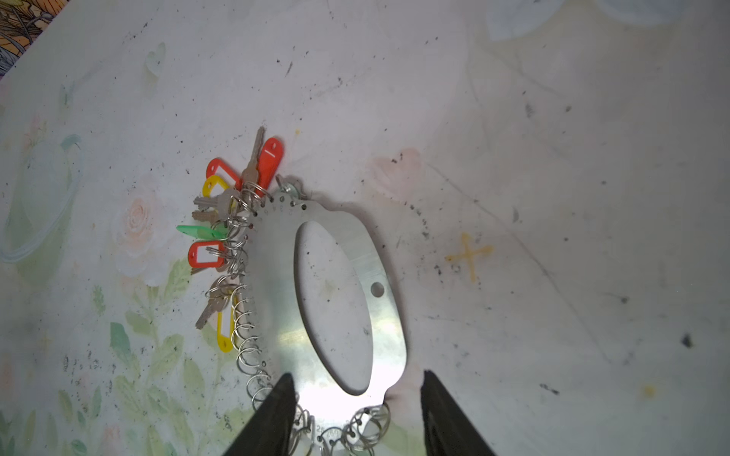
Operator: sideways + vertical offset from gripper axis to the keys seen at (223,215)
(Unit: mm)
Robot: left by 117, up by 4
Operator: How far to go forward till I'm level with the keys seen at (223,215), in mm?
Robot: 154
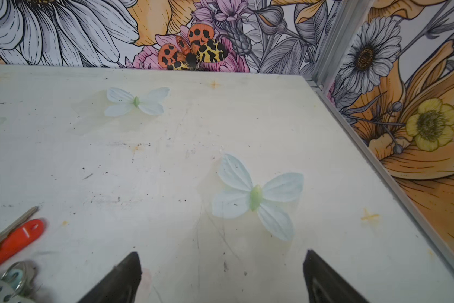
Operator: How far to go forward till I'm level with the red-tagged key seen at (14,240), in mm?
Robot: 51
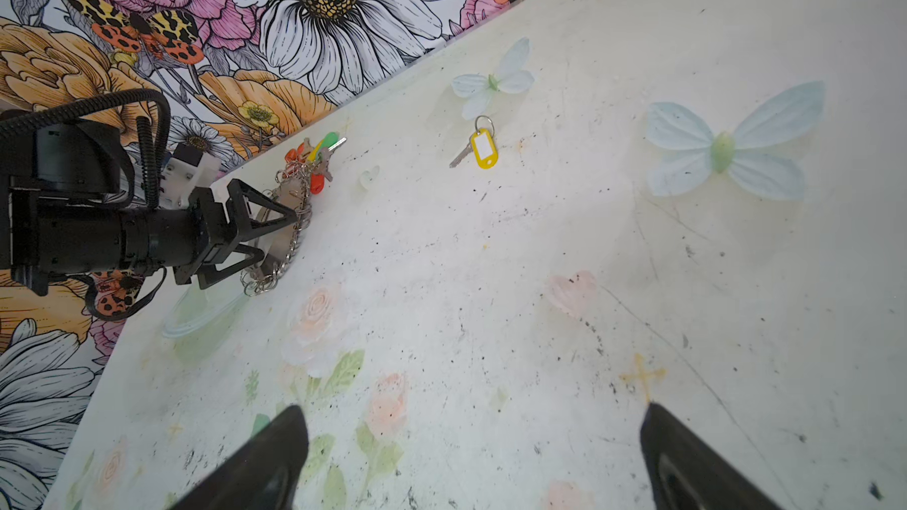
Operator: How far to go forward till I'm level with the yellow tag seen at (483,149), in mm?
Robot: 285
